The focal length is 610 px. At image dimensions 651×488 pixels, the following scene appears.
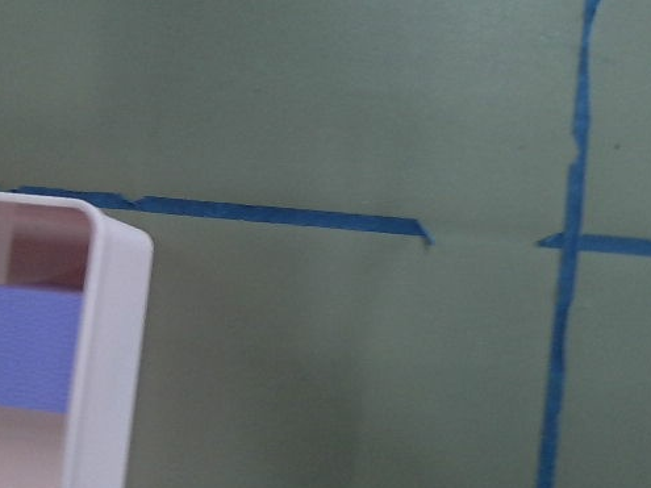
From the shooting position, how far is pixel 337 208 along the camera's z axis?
37.0 centimetres

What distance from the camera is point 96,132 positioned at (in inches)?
14.87

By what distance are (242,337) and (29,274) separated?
139 millimetres

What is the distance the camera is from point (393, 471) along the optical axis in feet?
1.198

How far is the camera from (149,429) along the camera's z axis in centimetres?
37.0

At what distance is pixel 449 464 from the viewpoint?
36.4cm

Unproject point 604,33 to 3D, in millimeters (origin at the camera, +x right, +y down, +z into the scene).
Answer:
(167, -126, 367)

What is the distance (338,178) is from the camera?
371 mm

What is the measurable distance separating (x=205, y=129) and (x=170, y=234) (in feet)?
0.226

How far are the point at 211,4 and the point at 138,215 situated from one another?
0.456 feet

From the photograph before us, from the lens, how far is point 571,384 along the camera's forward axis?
1.189 feet

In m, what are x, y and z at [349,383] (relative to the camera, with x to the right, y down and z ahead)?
(0.014, 0.084, 0.367)

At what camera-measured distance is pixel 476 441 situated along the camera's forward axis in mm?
364

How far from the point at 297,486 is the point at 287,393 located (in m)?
0.055

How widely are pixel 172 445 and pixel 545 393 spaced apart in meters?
0.225

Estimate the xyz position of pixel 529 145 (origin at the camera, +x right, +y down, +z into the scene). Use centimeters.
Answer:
(12.2, -5.9, 36.7)

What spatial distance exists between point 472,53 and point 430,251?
123mm

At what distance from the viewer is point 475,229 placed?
1.203 feet
